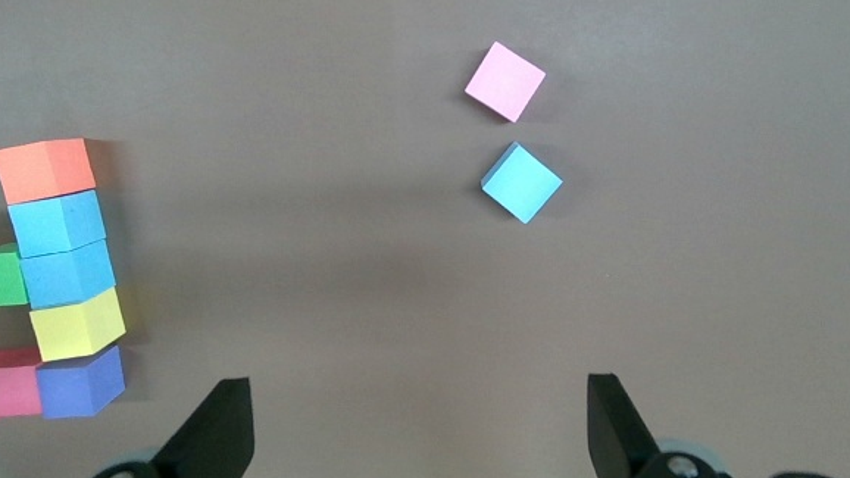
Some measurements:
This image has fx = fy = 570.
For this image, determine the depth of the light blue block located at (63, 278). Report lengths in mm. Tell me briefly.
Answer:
Around 619 millimetres.
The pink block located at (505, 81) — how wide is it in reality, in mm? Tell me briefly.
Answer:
60 millimetres, roughly.
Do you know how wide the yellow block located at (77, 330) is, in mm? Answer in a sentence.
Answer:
My estimate is 59 millimetres.
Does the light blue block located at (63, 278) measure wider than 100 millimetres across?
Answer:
no
